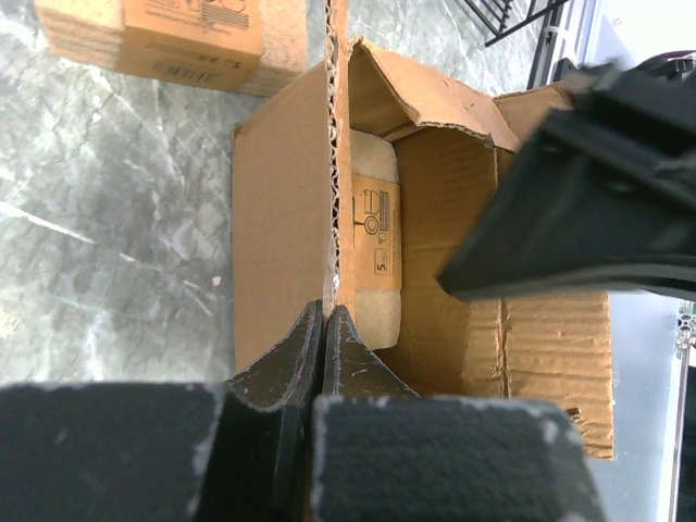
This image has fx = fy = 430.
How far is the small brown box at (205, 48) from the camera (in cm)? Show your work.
Actual span ≈ 14.8 cm
Opposite edges: (50, 48), (307, 48)
Apparent span = 307 − 50 = 257 px
Depth = focal length × actual span / apparent span = 430 × 14.8 / 257 = 24.8 cm
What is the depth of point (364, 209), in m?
0.27
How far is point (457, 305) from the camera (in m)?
0.26
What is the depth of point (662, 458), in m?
0.70
